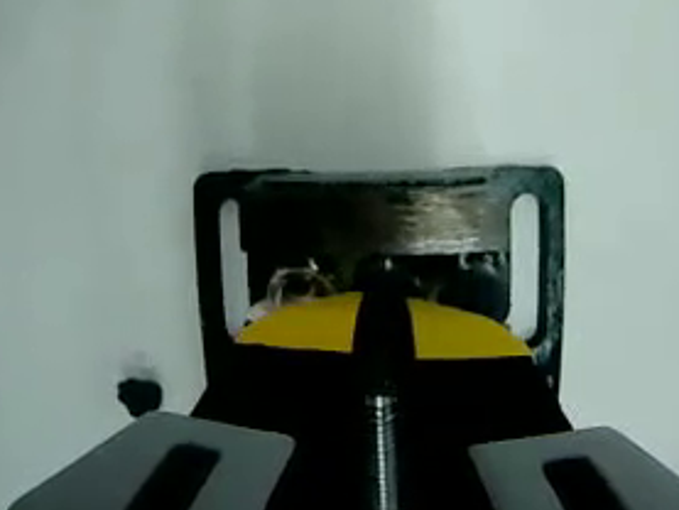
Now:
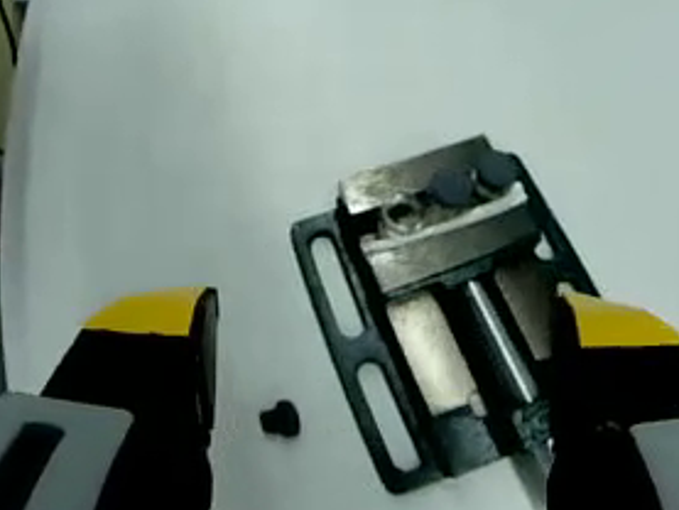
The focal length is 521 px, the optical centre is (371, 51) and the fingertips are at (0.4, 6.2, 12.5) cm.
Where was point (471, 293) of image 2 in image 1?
[373, 402]
